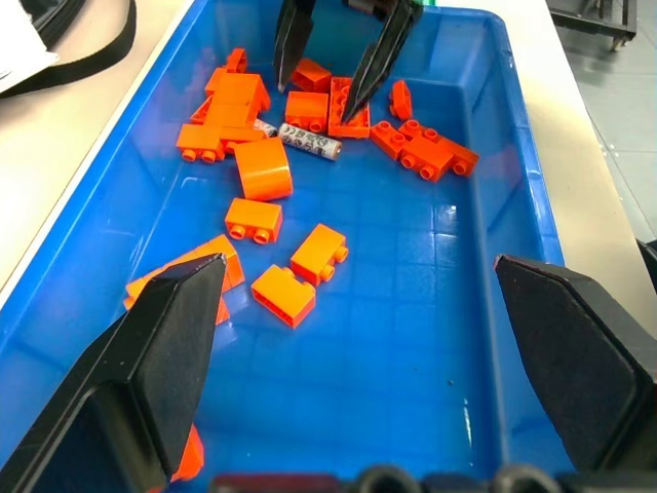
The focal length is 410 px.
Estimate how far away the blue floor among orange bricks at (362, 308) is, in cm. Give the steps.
Actual size ~ 13.3 cm
Edges: (230, 308), (477, 308)
Apparent size = 477 - 230 = 247 px
Distance from the camera = focal length * actual size / apparent size = 410 * 13.3 / 247 = 22.1 cm
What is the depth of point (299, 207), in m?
0.255
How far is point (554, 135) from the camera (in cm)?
31.0
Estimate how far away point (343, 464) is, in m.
0.177
